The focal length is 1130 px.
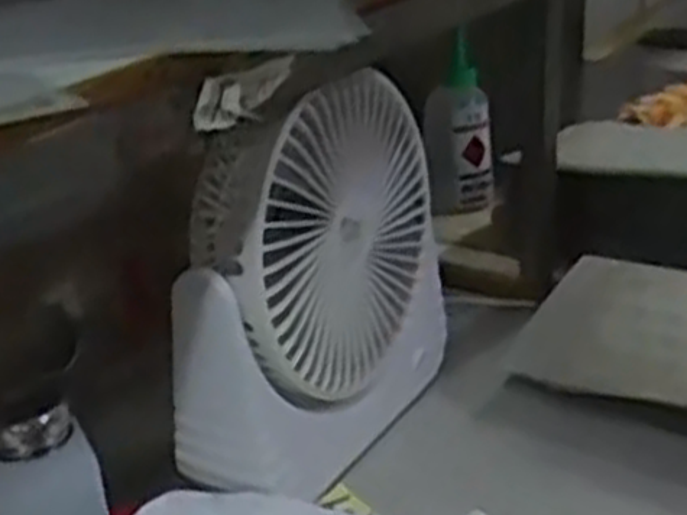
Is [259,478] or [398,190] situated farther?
[398,190]

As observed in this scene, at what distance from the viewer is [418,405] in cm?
65.1

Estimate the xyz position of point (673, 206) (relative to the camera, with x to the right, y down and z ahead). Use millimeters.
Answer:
(228, -35, 795)

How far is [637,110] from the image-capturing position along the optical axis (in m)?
1.265

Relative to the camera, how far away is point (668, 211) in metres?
0.801

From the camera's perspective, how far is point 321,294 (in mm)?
560

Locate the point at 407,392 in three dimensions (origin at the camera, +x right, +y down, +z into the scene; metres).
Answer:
(0.036, 0.077, 0.642)

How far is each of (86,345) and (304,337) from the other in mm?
211

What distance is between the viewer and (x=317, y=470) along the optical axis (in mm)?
566

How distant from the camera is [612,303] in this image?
0.677m

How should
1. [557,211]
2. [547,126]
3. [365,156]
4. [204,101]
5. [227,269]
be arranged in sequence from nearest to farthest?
[204,101], [227,269], [365,156], [547,126], [557,211]

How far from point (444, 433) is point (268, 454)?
0.138 meters

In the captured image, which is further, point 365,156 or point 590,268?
point 590,268

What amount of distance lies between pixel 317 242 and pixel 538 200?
10.52 inches

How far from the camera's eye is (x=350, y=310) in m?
0.581

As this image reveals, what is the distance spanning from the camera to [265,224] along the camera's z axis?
50.8 cm

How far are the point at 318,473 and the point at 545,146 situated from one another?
0.884 feet

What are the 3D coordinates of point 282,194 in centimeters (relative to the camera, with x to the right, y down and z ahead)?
(-2.8, -2.9, 53.1)

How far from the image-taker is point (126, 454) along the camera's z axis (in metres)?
0.698

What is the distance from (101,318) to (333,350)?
0.637 feet

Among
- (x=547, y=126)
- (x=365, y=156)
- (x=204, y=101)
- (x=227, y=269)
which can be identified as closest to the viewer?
(x=204, y=101)

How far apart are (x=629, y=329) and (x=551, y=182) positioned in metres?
0.143
